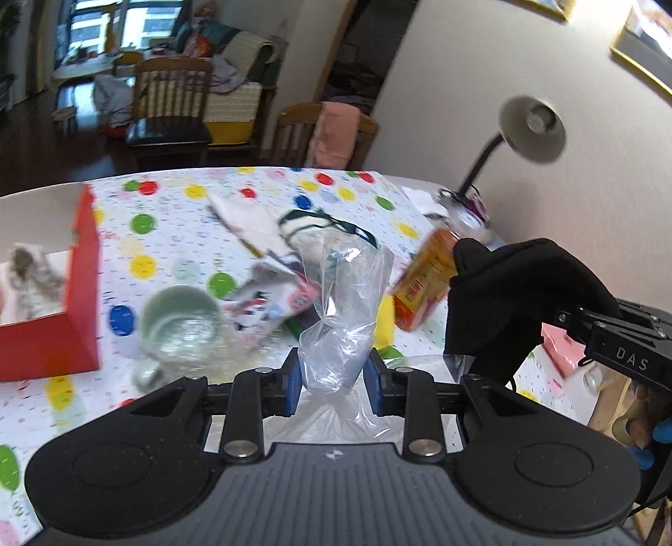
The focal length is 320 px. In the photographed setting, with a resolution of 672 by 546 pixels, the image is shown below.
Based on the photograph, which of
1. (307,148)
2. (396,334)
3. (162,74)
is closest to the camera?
(396,334)

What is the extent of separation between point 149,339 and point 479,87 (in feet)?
3.41

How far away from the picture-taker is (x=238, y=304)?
13.80 inches

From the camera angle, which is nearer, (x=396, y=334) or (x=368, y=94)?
(x=396, y=334)

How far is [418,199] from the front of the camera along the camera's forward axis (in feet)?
2.51

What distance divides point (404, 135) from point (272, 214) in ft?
2.58

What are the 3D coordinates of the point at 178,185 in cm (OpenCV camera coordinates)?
(-28.8, -16.3, 51.6)

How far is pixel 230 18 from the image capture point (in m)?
2.44

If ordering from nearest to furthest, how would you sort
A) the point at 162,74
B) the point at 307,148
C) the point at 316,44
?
1. the point at 307,148
2. the point at 162,74
3. the point at 316,44

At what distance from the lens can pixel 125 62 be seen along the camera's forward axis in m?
2.72

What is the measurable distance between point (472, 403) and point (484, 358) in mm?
153

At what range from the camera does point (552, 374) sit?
0.48 meters

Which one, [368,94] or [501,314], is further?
[368,94]

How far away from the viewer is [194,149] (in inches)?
51.82

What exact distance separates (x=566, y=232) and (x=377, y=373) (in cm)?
84.2

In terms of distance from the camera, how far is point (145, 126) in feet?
4.19

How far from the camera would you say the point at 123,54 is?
237.4cm

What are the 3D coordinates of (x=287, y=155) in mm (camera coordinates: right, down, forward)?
(-177, -432, 1104)

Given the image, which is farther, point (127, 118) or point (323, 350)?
point (127, 118)

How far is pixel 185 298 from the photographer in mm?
294

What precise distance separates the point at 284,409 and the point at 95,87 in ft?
8.71

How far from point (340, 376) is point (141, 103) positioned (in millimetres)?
1922

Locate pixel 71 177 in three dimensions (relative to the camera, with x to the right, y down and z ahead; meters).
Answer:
(-1.723, -0.639, 1.457)
